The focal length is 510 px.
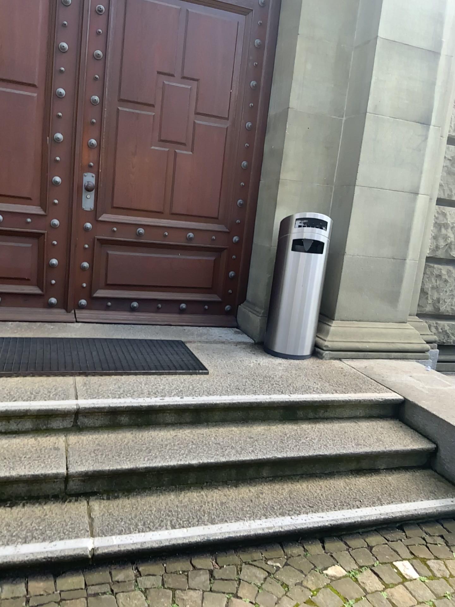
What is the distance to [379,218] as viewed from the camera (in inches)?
152

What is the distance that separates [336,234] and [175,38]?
192cm

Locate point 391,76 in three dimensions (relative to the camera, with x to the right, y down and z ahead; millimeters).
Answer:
(1190, -1598, 3662)

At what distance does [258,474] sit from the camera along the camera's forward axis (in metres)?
2.55

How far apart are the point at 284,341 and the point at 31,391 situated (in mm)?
1785

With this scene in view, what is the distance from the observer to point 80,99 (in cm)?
365

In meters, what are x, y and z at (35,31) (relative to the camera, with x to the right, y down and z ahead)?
(-1.32, -1.84, 3.51)

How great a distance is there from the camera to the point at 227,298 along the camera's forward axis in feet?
14.5

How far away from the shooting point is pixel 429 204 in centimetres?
403

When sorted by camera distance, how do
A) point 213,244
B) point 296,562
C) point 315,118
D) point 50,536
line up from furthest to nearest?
point 213,244, point 315,118, point 296,562, point 50,536

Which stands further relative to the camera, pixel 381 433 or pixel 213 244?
pixel 213 244

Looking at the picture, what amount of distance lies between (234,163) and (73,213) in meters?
1.35

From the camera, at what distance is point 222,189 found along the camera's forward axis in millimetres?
4180

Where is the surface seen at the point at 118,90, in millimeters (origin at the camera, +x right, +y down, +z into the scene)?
(-806, -1541, 3773)

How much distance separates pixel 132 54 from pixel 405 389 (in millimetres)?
3059

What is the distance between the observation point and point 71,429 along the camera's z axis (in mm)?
2461

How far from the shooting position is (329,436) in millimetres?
2791

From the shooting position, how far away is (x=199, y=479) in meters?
2.45

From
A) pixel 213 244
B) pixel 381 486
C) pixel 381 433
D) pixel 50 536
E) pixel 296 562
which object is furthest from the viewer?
pixel 213 244

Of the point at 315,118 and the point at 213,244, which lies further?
the point at 213,244

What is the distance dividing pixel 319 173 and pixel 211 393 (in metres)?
2.05

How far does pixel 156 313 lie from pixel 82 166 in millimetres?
1269

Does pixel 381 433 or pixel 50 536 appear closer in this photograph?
pixel 50 536
